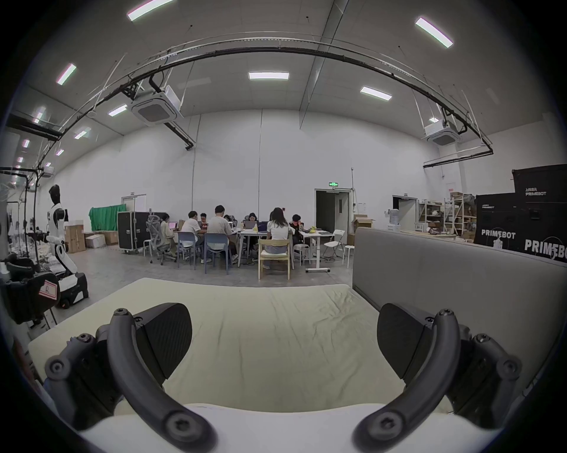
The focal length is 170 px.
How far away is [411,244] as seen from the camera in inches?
25.56

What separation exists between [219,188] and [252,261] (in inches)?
132.30

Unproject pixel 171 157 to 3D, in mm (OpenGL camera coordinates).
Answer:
(-4634, 2867, -5616)

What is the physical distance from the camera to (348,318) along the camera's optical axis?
0.849 meters

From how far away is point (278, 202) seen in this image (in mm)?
6146

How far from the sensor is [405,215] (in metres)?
7.368

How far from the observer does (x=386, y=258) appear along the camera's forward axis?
2.813 feet

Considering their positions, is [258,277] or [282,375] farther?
[258,277]

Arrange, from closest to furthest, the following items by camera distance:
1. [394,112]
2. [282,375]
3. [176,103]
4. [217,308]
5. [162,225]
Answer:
[282,375]
[217,308]
[176,103]
[162,225]
[394,112]

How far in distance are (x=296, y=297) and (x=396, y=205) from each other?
8426 mm

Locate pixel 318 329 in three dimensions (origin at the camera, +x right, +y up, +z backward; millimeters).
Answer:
(187, -549, -783)

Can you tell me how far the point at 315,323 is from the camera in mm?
844

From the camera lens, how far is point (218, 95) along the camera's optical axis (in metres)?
4.540

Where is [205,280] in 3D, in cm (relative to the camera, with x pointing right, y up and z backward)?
(-137.7, -94.5, -267.8)

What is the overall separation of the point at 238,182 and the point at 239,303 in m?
5.538

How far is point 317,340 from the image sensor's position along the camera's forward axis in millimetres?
692

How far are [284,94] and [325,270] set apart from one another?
5953 mm

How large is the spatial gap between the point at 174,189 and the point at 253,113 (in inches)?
176.22

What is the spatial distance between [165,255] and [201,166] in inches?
147.46

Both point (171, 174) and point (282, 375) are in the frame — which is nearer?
point (282, 375)

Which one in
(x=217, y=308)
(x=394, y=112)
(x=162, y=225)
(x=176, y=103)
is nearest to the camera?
(x=217, y=308)

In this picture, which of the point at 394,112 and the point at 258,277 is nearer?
the point at 258,277

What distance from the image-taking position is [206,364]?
48.9 centimetres
